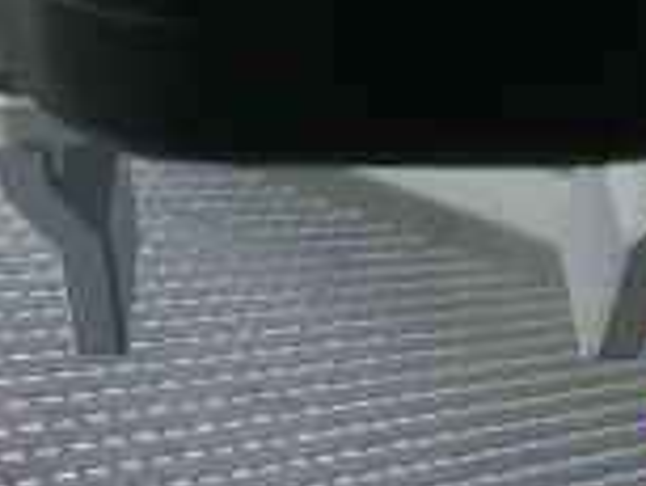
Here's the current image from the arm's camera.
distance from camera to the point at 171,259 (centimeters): 62.5
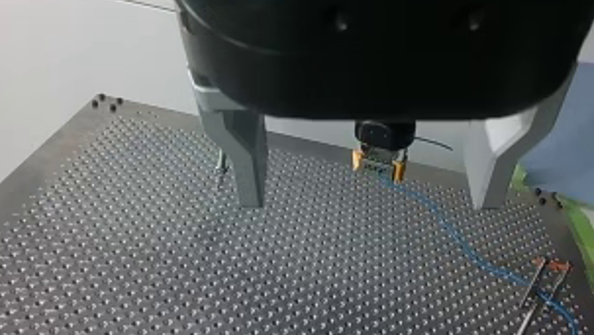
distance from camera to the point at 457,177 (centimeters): 101.9
